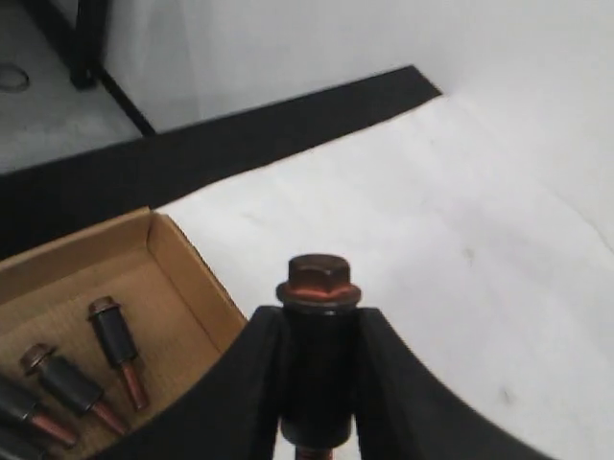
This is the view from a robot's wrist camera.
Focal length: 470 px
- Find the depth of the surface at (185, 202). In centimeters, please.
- From where the picture was taken, the surface at (185, 202) is about 37.8 cm away.
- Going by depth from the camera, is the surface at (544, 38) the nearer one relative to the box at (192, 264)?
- no
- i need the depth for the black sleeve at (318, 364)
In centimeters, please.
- From where the picture was taken, the black sleeve at (318, 364) is about 10.4 cm away.
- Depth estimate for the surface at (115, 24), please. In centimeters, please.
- Seen from the camera, the surface at (115, 24) lies at a depth of 116.1 cm.
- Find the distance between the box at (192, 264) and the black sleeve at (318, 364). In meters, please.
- The actual distance between the box at (192, 264) and the black sleeve at (318, 364) is close to 0.228 m.
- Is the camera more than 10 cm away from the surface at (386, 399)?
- no
